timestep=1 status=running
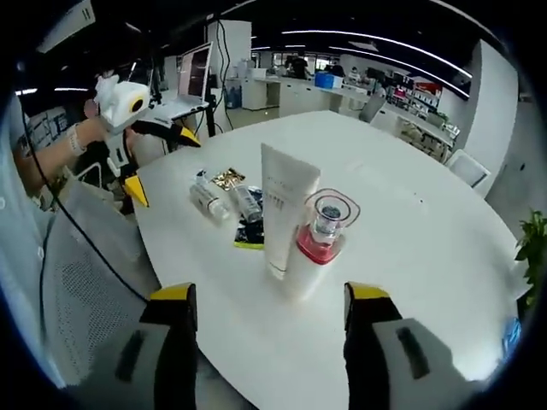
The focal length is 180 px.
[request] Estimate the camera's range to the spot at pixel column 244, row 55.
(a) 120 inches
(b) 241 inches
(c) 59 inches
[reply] a
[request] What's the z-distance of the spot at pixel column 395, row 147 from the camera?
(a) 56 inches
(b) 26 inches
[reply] b
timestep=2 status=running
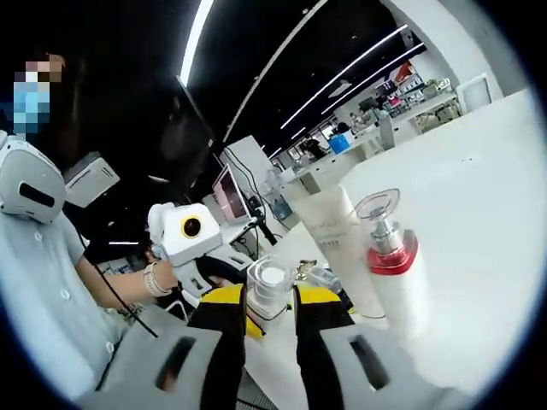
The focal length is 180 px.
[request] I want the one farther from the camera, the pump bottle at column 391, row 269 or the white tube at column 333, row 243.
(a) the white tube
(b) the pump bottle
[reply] a
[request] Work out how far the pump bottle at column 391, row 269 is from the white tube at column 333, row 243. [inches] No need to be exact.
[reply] 2 inches
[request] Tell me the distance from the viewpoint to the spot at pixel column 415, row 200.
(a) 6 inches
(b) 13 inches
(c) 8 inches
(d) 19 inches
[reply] b
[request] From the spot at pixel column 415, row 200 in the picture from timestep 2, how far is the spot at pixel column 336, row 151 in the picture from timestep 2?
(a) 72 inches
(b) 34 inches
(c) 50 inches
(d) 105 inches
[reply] d
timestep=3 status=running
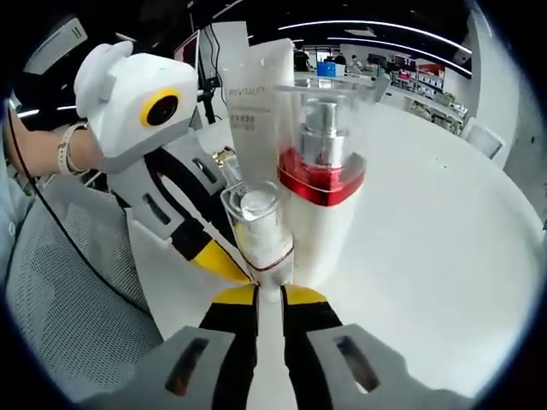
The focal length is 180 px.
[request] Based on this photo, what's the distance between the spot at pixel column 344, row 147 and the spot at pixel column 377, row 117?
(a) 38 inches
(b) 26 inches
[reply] b
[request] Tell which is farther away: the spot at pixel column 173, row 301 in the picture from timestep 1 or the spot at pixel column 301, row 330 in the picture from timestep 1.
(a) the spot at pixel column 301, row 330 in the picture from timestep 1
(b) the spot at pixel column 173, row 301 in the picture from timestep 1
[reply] a
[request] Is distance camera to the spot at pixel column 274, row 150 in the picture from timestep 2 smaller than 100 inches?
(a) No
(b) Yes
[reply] a
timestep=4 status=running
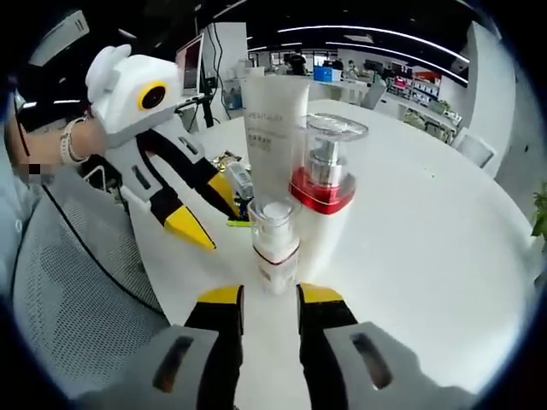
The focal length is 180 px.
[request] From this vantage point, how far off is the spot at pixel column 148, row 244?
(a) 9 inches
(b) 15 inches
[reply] a
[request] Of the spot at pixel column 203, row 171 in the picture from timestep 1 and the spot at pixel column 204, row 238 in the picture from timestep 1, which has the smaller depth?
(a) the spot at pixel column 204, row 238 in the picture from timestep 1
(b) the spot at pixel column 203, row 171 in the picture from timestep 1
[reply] a
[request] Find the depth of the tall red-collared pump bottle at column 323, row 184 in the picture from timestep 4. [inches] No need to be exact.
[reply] 4 inches
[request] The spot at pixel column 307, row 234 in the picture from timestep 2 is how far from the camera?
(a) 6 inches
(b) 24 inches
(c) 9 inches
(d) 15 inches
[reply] b
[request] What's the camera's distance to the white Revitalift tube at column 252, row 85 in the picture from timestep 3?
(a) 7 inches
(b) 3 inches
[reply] b
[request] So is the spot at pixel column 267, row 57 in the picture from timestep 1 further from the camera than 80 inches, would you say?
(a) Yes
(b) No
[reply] a
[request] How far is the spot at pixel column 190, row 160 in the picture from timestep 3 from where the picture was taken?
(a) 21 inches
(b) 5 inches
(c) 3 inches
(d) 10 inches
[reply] b
